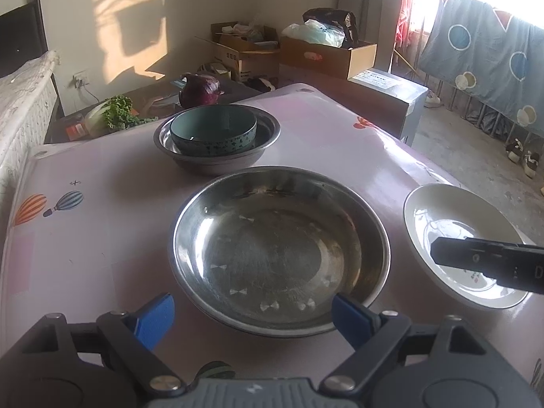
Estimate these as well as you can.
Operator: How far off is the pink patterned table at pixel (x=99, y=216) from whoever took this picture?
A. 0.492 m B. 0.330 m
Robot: B. 0.330 m
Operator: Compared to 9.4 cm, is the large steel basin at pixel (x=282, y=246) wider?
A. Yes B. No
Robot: A. Yes
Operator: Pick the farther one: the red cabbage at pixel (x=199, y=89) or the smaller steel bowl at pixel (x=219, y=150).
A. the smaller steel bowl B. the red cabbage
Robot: B. the red cabbage
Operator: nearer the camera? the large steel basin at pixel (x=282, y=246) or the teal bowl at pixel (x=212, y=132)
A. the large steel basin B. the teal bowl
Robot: A. the large steel basin
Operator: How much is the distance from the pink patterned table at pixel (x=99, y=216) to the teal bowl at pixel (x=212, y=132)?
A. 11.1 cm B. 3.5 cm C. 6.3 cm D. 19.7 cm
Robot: D. 19.7 cm
